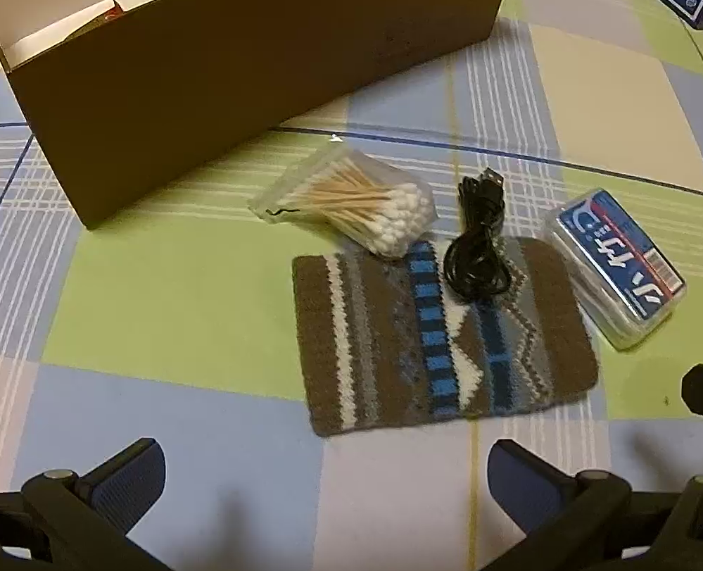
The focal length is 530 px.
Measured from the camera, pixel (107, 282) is 0.254 m away.
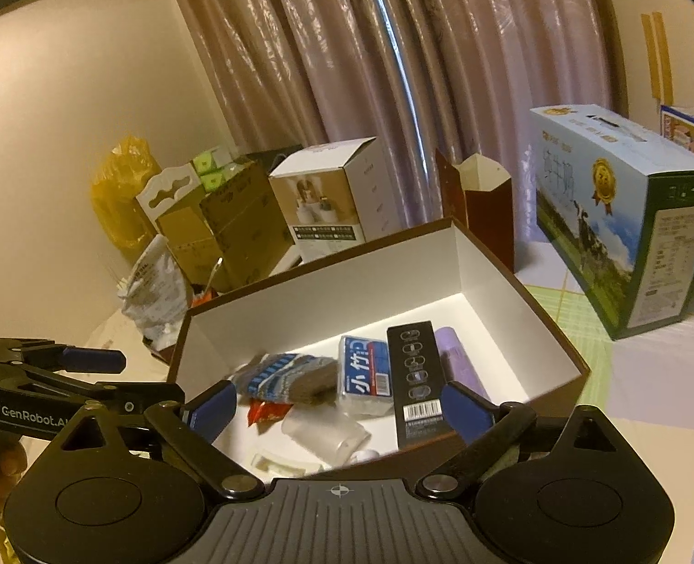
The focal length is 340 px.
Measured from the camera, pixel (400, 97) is 1.148 m away.
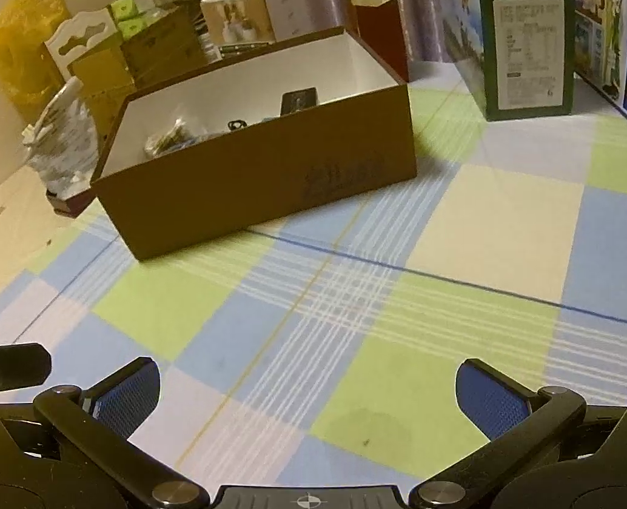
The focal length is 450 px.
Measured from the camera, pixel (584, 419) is 0.078 m away.
